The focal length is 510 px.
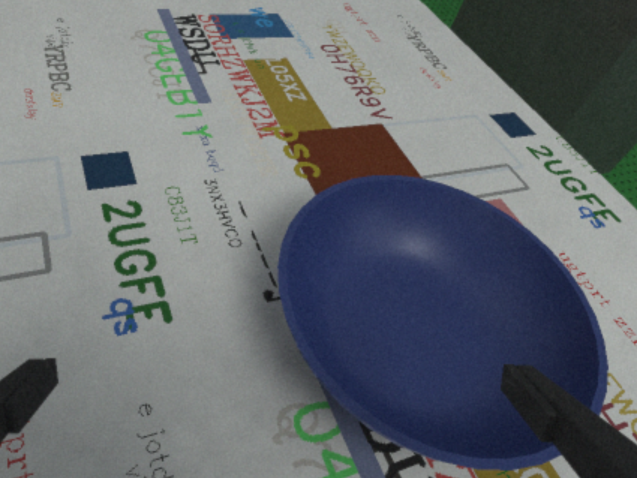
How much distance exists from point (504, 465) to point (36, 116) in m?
0.237

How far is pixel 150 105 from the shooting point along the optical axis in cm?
25.5

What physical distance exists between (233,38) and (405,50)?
0.122 m

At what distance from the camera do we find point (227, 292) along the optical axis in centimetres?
19.5

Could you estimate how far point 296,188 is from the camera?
24.3cm

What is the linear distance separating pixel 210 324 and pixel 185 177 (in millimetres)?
77

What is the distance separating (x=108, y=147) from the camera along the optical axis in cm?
22.8

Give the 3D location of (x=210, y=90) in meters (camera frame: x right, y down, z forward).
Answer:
(-0.060, -0.083, 0.275)

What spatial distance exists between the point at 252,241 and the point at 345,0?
0.256m

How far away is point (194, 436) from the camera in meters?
0.158

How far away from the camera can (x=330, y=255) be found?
206 millimetres

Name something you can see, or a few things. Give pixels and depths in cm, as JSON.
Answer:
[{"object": "bowl", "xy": [435, 316], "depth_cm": 20.9}]

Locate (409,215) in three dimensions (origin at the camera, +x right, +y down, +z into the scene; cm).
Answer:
(3.9, -1.0, 22.3)

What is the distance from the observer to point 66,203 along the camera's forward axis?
20.2 centimetres

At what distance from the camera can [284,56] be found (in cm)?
31.6
